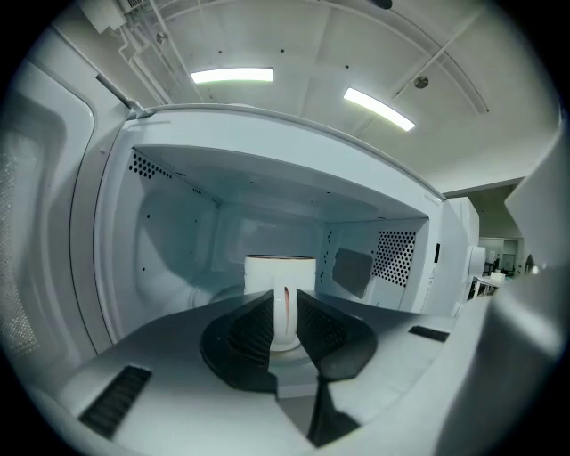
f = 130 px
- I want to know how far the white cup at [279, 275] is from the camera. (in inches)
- 4.4 inches
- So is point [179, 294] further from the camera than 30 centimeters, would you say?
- no
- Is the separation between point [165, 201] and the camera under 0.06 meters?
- no
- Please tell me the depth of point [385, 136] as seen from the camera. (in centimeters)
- 253.3 centimeters
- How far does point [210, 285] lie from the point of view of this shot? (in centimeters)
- 23.0 centimeters
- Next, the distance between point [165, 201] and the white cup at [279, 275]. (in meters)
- 0.152 meters
